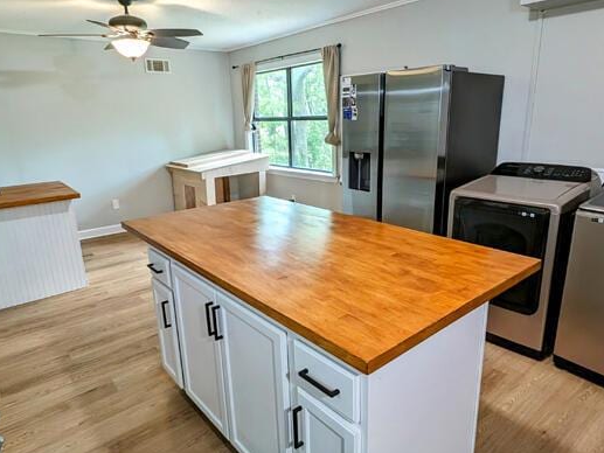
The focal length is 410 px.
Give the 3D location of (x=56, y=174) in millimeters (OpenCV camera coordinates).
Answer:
(-2835, -602, 4710)

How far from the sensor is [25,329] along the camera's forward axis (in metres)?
2.95

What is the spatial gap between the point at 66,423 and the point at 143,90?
419 centimetres

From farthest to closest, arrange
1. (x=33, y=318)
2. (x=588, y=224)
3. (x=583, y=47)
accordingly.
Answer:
(x=33, y=318)
(x=583, y=47)
(x=588, y=224)

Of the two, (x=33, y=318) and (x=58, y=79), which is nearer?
(x=33, y=318)

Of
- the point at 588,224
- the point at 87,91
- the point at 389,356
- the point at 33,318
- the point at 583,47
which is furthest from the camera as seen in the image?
the point at 87,91

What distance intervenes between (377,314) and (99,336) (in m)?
2.42

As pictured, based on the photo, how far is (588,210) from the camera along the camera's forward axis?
2.02m

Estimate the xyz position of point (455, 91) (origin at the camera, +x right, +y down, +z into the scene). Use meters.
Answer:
(0.98, -0.86, 2.57)

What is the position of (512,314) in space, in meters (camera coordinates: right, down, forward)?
(1.28, 0.54, 2.45)

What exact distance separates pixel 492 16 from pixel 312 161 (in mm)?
2479

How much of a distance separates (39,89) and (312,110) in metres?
3.02

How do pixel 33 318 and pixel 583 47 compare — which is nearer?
pixel 583 47

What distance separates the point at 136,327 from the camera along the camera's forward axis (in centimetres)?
292

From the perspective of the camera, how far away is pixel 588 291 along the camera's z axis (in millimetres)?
2088

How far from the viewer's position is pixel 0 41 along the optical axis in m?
4.17

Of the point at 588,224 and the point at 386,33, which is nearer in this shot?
the point at 588,224

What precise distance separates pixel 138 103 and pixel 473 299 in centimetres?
505

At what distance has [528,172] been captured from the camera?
9.05 ft

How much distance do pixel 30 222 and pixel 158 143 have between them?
2.41m

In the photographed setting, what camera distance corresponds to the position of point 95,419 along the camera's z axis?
2044 millimetres

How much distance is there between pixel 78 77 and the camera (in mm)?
4665

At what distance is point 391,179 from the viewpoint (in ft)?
9.84
